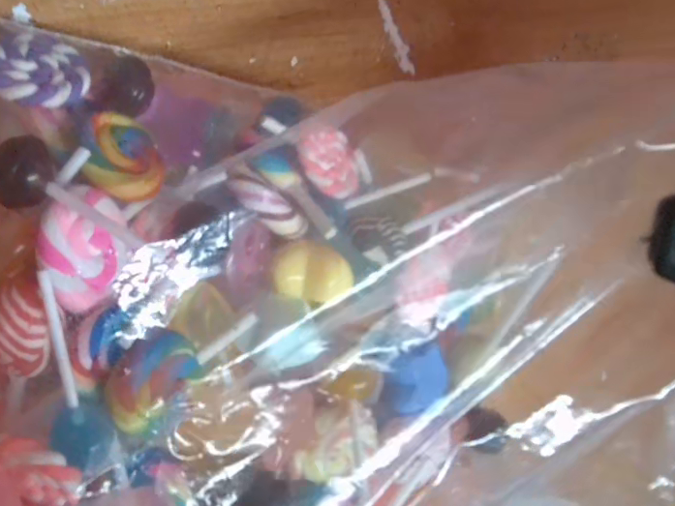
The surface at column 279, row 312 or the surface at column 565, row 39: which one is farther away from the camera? surface at column 565, row 39
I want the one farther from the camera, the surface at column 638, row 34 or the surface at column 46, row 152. surface at column 638, row 34
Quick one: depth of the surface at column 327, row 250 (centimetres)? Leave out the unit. 14
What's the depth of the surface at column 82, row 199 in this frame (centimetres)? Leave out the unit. 12
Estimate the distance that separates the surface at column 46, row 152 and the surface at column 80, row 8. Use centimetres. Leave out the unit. 6
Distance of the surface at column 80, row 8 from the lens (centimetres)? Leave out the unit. 16
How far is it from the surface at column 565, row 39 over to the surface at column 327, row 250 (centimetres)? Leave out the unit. 23
